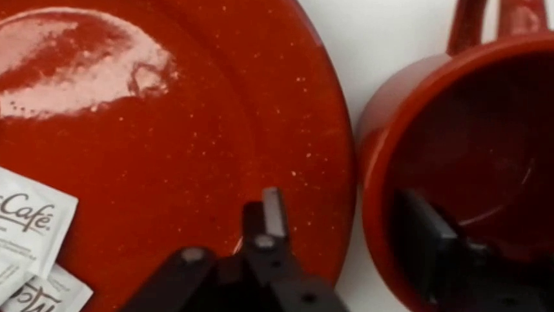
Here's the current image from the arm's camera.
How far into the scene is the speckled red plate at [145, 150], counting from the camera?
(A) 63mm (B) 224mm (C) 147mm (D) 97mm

B

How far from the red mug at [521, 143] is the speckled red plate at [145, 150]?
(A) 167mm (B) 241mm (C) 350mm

A

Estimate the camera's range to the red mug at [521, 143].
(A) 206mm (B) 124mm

A

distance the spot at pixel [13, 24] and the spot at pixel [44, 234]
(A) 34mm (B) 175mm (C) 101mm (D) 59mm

C

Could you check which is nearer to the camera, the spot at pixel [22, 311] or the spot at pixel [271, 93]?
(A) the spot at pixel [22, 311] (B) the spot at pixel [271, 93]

B

